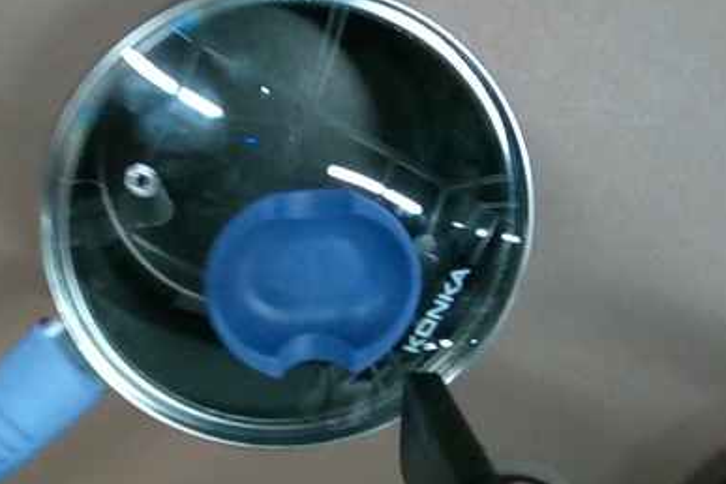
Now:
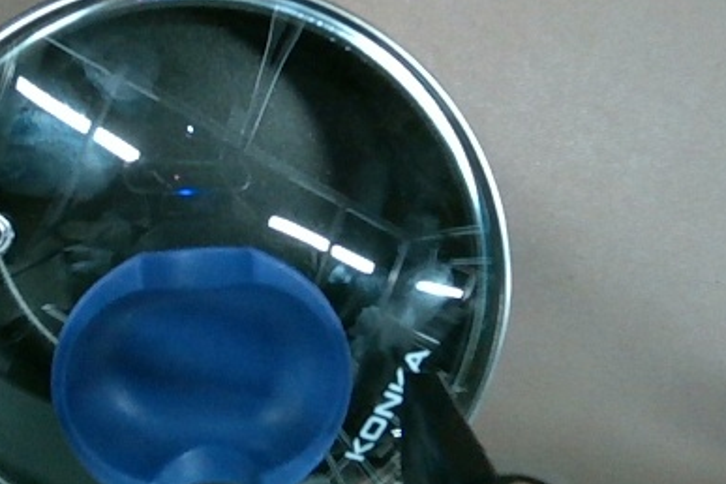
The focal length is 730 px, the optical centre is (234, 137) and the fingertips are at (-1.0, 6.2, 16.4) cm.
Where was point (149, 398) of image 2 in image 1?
[272, 298]
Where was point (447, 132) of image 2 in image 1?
[486, 101]
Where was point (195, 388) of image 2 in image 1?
[305, 291]
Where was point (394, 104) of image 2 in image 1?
[441, 76]
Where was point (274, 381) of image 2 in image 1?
[363, 287]
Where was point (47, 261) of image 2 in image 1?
[183, 201]
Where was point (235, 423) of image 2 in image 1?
[333, 316]
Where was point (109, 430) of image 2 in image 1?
[244, 320]
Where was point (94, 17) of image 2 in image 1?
[215, 14]
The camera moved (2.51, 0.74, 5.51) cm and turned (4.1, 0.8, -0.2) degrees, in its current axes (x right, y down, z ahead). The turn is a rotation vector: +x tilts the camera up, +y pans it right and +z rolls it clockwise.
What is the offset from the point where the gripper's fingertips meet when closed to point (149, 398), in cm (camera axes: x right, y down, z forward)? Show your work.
Same point in image 1: (272, 298)
Lens distortion: small
Without the rotation = (272, 298) rotated by (-4.1, -0.8, 0.2) degrees = (262, 354)
Disparity in x = 262 - 149 = 113 px
Pixels from centre = 262 - 234 = 28 px
Depth = (focal length * move right - pixels from centre * move ahead) / disparity = (730 * 2.51 - 28 * 5.51) / 113 = (1832.3 - 154.28) / 113 = 1678.02 / 113 = 14.8 cm
Right of the camera = (x - centre x) * depth / focal length = (149 - 234) * 14.8 / 730 = -1.7 cm
Down from the camera = (y - centre y) * depth / focal length = (398 - 137) * 14.8 / 730 = 5.3 cm
Offset = (right, down, depth) - fingertips = (-1.7, 5.3, 14.8) - (-1.0, 6.2, 16.4) = (-0.7, -0.9, -1.6) cm
Between the fingers? maybe
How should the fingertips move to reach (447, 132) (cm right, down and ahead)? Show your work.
Same point in image 1: (486, 101)
Lens distortion: small
Without the rotation = (486, 101) rotated by (-4.1, -0.8, 0.2) degrees = (474, 154)
Disparity in x = 474 - 447 = 27 px
Pixels from centre = 474 - 234 = 240 px
Depth = (focal length * move right - pixels from centre * move ahead) / disparity = (730 * 2.51 - 240 * 5.51) / 27 = (1832.3 - 1322.4) / 27 = 509.9 / 27 = 18.9 cm
Right of the camera = (x - centre x) * depth / focal length = (447 - 234) * 18.9 / 730 = 5.5 cm
Down from the camera = (y - centre y) * depth / focal length = (132 - 137) * 18.9 / 730 = -0.1 cm
Offset = (right, down, depth) - fingertips = (5.5, -0.1, 18.9) - (-1.0, 6.2, 16.4) = (6.5, -6.3, 2.5) cm
Between the fingers? no
